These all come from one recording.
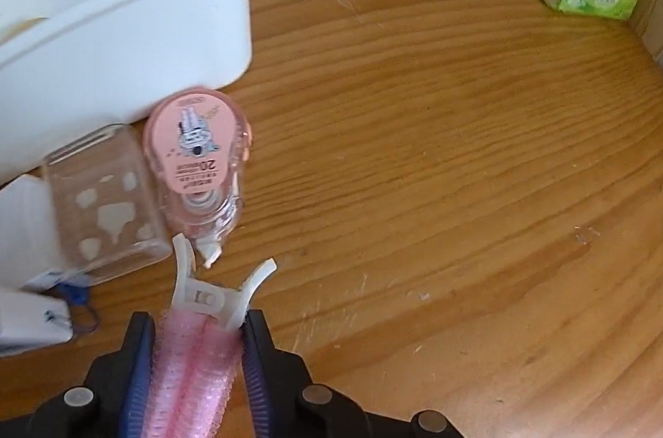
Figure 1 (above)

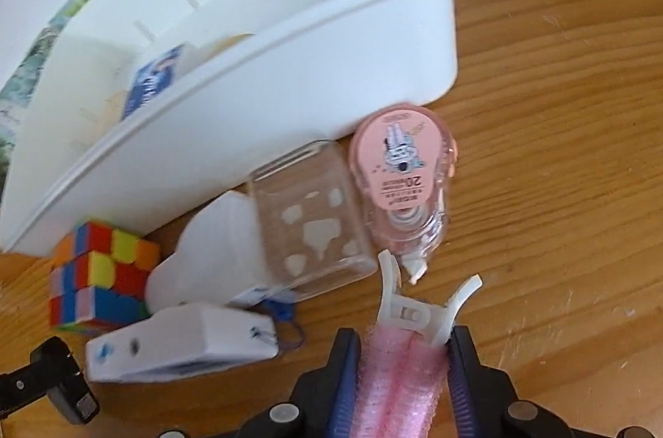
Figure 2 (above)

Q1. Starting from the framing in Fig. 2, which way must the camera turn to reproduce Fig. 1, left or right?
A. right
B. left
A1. A.

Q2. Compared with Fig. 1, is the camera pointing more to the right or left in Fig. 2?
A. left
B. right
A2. A.

